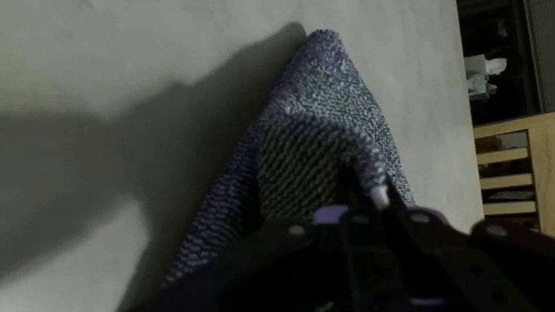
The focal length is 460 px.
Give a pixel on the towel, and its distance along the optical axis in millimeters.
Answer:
(327, 84), 238 millimeters

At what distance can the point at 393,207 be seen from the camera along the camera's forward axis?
0.14m

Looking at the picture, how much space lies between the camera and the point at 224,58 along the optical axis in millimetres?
224

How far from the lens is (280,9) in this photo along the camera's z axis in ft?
0.90

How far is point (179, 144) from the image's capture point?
0.19 metres

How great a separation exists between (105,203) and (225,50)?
0.329ft

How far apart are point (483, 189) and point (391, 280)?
46.23 inches

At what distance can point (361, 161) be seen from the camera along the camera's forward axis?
0.16 m

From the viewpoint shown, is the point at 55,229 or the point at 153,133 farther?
the point at 153,133

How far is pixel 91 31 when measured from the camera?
16.4cm

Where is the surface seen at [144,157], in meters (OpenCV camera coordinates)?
(-0.051, 0.000, 0.177)

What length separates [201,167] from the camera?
0.662 ft

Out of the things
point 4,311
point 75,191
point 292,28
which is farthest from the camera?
point 292,28

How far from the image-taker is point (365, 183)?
0.493 ft

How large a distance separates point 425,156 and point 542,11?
3769 mm

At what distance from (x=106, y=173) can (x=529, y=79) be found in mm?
4095

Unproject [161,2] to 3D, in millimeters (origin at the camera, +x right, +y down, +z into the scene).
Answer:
(-49, -65, 193)

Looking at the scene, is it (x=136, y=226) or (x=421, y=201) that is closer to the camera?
(x=136, y=226)
